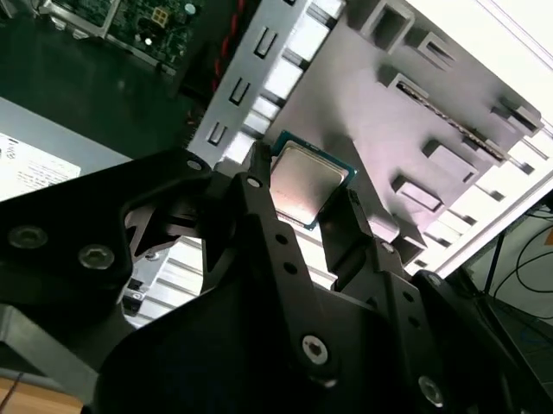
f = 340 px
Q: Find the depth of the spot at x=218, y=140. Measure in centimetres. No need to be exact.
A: Roughly 16 cm.
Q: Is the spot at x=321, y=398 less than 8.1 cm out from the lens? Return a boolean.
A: True
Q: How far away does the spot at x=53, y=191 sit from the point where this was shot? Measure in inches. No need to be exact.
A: Roughly 3 in.
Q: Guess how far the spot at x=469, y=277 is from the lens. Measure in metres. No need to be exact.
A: Roughly 1.33 m.
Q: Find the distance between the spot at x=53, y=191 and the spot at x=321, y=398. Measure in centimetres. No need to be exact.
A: Roughly 7 cm.
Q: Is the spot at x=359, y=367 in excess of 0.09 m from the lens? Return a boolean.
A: False
